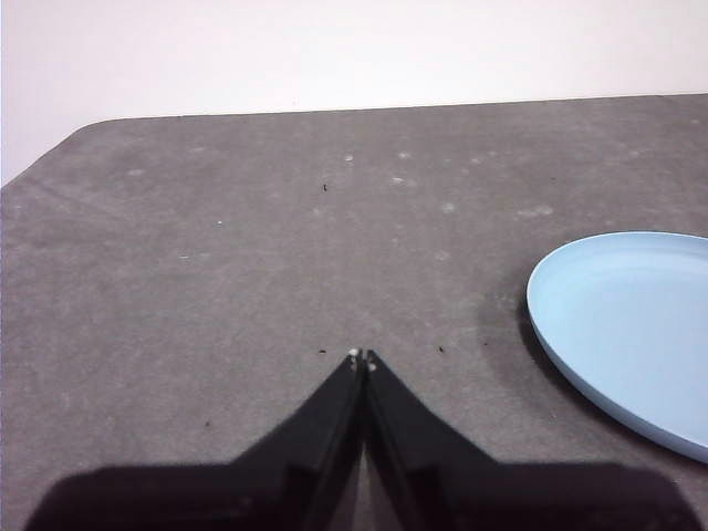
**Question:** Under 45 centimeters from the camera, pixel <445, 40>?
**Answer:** no

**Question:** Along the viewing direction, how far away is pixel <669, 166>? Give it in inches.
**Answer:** The depth is 21.2 inches.

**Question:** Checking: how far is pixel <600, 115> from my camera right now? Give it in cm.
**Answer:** The camera is 69.0 centimeters from pixel <600, 115>.

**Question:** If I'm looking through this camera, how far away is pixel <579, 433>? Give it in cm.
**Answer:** Somewhere near 25.2 centimeters.

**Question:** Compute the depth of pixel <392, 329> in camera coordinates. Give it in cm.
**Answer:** About 32.4 centimeters.

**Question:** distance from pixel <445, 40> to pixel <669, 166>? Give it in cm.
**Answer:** About 34.6 centimeters.

